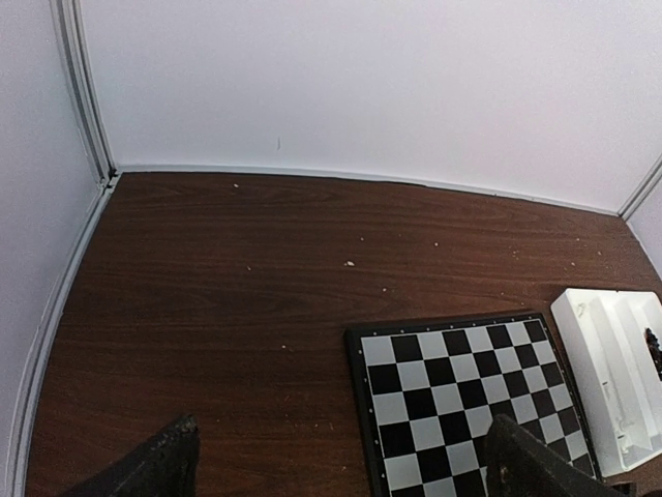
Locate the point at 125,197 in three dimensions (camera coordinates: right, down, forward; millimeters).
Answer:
(-325, -92, 454)

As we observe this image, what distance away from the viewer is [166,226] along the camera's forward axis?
43.3 cm

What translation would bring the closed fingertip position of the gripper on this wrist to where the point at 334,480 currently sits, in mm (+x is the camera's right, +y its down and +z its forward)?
(-6, 152, 184)

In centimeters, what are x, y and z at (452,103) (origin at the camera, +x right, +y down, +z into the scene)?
(17.8, -24.6, 49.5)

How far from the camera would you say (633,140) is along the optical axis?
0.548m

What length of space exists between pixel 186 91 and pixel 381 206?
13.54 inches

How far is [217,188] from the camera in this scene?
1.621 feet

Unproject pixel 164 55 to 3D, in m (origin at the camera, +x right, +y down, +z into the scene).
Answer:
(-0.245, -0.284, 0.389)

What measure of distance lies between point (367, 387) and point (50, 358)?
35.5cm

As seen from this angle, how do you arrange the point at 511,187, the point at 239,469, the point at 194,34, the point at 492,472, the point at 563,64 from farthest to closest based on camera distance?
the point at 511,187 > the point at 563,64 > the point at 194,34 > the point at 239,469 > the point at 492,472

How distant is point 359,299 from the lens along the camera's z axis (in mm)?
411

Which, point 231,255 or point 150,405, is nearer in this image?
point 150,405

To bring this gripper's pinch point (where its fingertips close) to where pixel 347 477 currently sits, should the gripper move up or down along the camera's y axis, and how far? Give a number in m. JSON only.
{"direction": "down", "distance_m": 0.151}

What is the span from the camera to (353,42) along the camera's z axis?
0.414m

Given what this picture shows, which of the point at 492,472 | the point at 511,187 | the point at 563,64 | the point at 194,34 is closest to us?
the point at 492,472

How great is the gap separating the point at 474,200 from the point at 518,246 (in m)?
0.117

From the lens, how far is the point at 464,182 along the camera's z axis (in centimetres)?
62.2

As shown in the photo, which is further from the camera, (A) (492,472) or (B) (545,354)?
(B) (545,354)

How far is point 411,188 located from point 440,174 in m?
0.080

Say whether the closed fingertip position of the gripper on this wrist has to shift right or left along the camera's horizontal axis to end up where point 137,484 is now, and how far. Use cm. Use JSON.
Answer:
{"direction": "left", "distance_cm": 4.7}

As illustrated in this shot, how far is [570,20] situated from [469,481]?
2.097 ft

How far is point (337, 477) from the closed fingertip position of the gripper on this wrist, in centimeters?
24.0

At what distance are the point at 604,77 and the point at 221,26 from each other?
63.8cm

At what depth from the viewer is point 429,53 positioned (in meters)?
0.430

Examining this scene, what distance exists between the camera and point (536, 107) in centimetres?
49.9

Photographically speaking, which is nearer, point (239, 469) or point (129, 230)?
point (239, 469)

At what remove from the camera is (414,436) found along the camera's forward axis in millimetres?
301
